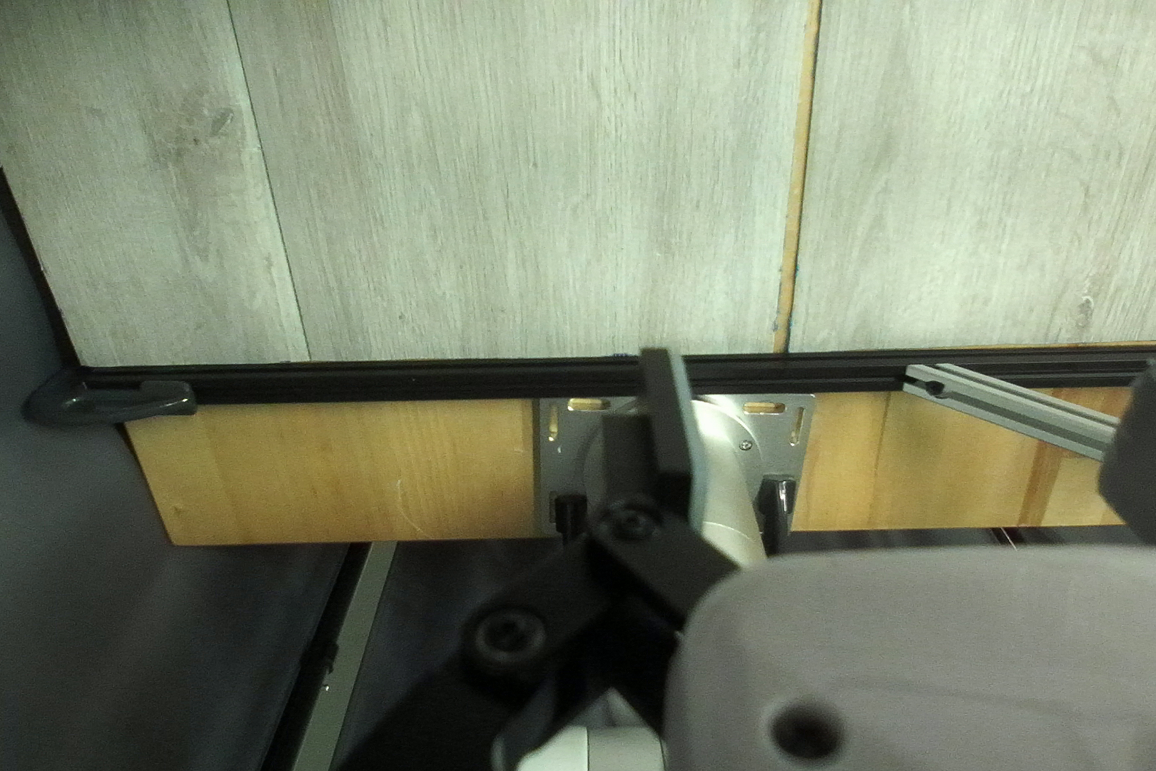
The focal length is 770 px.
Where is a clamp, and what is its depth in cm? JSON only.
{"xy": [135, 403], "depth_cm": 49.4}
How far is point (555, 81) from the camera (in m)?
0.423
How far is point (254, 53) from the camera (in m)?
0.419
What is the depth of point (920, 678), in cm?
6.8
